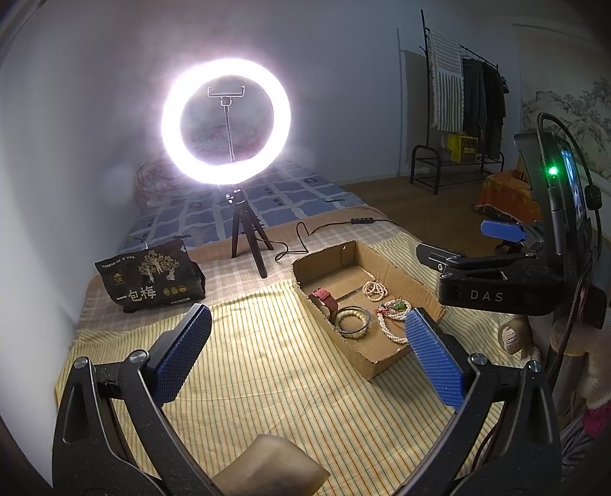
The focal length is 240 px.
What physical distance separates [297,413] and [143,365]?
28.3cm

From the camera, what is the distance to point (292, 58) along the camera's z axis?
1380 millimetres

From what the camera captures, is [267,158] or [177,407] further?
[267,158]

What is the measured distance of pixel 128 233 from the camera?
848mm

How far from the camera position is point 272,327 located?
401 mm

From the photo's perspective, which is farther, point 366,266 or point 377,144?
point 377,144

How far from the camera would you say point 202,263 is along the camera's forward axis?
589 millimetres

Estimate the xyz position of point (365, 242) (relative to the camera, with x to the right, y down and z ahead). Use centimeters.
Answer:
(15.9, 0.7, 61.9)

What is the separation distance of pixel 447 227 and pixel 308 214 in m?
1.035

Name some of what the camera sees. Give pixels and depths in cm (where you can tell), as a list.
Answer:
- black snack bag [151, 281]: 41.9 cm
- small tripod [238, 200]: 49.7 cm
- red watch [324, 300]: 37.4 cm
- shallow cardboard box [396, 357]: 28.7 cm
- green charm [399, 305]: 40.2 cm
- small coiled pearl bracelet [374, 288]

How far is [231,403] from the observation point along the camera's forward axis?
273 mm

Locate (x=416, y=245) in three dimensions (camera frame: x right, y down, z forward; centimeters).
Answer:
(29.0, 1.4, 57.3)

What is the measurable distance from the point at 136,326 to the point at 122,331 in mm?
38

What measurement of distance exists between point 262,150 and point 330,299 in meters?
0.319

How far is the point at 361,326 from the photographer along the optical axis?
38.1cm

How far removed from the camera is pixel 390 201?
1710mm

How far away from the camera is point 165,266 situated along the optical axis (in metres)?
0.420

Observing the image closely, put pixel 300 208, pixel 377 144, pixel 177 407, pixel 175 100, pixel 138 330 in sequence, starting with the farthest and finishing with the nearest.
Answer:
pixel 377 144 > pixel 300 208 > pixel 138 330 > pixel 175 100 > pixel 177 407
